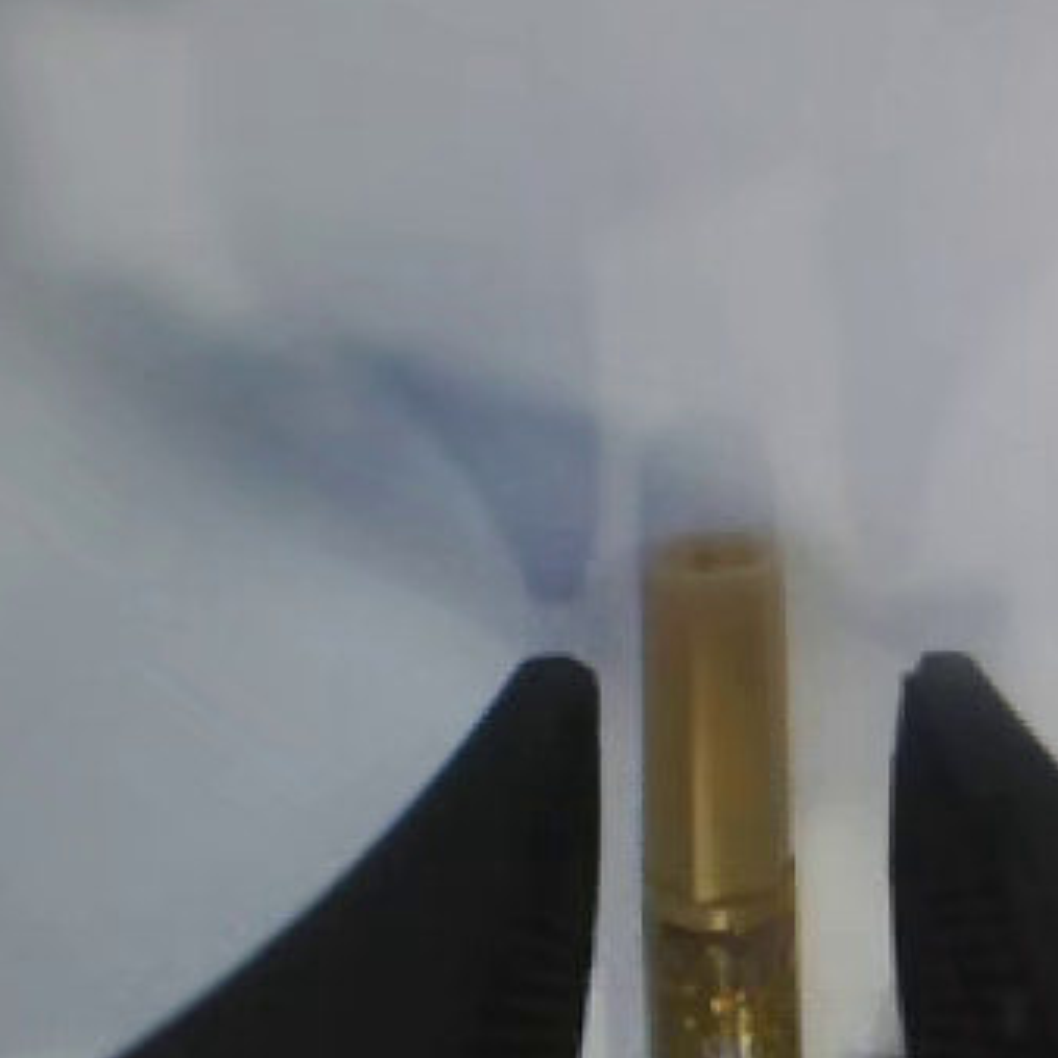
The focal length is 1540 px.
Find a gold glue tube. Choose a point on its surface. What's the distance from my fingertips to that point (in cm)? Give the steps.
Where the fingertips would meet: at (750, 764), depth ≈ 12.0 cm
Gold glue tube: at (715, 652), depth ≈ 13.1 cm
Forward = object depth - fingertip depth = 13.1 - 12.0 = 1.1 cm
Right of the fingertips ≈ -0.3 cm
Down from the fingertips ≈ -0.7 cm
Distance = sqrt(forward^2 + right^2 + down^2) = sqrt(1.1^2 + (-0.3)^2 + (-0.7)^2) = 1.3 cm
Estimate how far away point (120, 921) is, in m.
0.142
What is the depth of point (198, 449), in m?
0.133
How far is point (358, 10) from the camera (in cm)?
12.7
